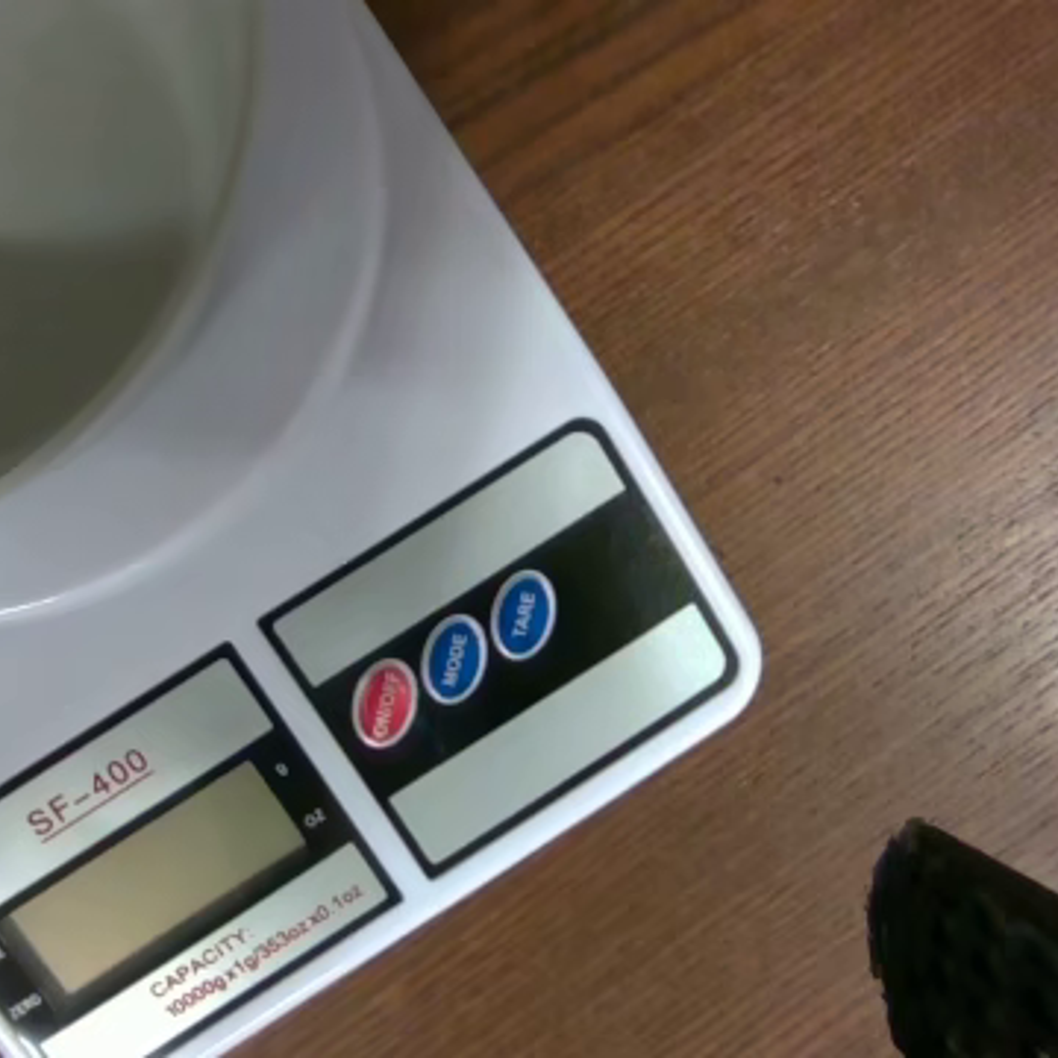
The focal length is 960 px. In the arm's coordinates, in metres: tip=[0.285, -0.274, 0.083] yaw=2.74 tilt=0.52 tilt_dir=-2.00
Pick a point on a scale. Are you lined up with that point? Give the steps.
Scale: pixel (307, 648)
Where the gripper would land: (431, 748)
Offset right in the picture ~ -0.022 m
Offset up in the picture ~ 0.018 m
Picture right, in the arm's axes = (cos(yaw), sin(yaw)) = (cos(2.74), sin(2.74)) = (-0.920, 0.391)
Picture up, in the arm's axes = (-sin(yaw), cos(yaw)) = (-0.391, -0.920)
Move = offset right * picture right + offset up * picture up = -0.022 * (-0.920, 0.391) + 0.018 * (-0.391, -0.920) = (0.013, -0.025) m
New position = tip + move = (0.285, -0.274) + (0.013, -0.025) = (0.298, -0.299) m
Distance to move = sqrt(0.013**2 + (-0.025)**2) = 0.028 m
Lined up (within 0.02 m)? 0.028 >= 0.02, so no
